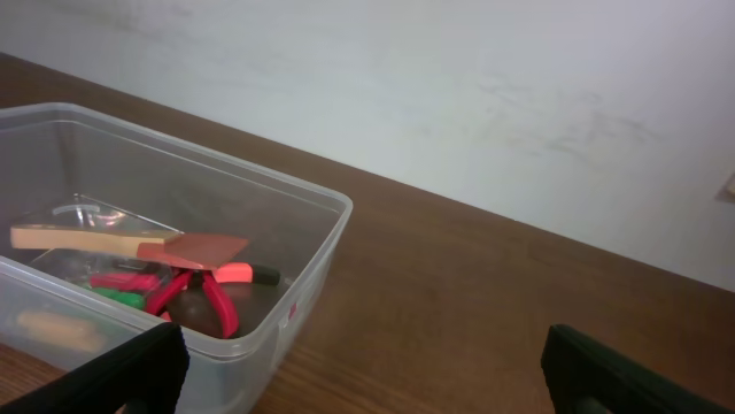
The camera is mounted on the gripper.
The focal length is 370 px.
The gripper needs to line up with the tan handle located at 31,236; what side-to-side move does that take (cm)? left 27.3
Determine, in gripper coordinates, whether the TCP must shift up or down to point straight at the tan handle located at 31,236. down
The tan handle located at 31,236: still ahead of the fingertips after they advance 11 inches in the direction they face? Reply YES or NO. NO
